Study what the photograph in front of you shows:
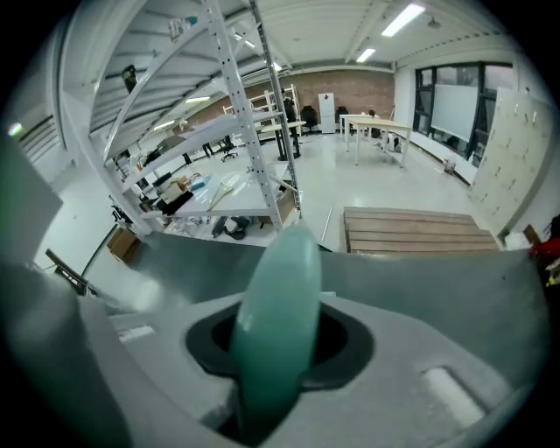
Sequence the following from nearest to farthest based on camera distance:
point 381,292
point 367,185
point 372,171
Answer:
point 381,292
point 367,185
point 372,171

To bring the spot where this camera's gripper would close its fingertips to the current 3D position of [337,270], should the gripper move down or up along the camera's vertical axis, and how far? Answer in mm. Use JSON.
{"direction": "down", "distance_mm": 189}

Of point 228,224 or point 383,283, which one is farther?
point 228,224

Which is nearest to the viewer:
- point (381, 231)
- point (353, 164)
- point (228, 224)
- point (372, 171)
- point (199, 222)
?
point (381, 231)

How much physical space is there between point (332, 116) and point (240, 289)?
5.594 metres

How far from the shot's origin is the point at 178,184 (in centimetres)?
123.6

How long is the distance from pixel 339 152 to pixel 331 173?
3.704ft

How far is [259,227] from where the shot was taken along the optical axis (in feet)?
3.989

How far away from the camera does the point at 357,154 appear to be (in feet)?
6.337

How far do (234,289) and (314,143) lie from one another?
4.122 metres

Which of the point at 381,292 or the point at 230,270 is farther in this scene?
the point at 230,270

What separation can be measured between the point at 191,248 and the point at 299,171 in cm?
208.4

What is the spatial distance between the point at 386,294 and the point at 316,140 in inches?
178.63

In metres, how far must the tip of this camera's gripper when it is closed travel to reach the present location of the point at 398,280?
0.756

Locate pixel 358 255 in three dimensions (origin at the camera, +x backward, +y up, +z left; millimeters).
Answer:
(-674, -173, -436)

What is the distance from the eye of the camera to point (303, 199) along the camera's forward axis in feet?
5.510

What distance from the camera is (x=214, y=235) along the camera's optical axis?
4.099 feet

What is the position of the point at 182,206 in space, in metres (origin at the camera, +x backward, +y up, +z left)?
(-0.953, 0.147, 0.826)

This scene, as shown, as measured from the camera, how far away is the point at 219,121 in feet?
1.716

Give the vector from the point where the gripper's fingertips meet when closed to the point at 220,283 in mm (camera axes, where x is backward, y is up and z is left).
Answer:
(-623, -313, 367)

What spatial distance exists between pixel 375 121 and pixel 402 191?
4.661ft

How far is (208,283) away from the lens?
74.0cm

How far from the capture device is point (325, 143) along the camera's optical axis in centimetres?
331.4

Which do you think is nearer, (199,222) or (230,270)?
(230,270)

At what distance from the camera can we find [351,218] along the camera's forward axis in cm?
114.5

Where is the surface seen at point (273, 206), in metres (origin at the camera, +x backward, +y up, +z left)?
(-0.640, 0.090, 0.037)

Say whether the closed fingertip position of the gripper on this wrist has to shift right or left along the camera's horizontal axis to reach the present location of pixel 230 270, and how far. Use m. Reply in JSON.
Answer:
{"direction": "left", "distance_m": 0.314}
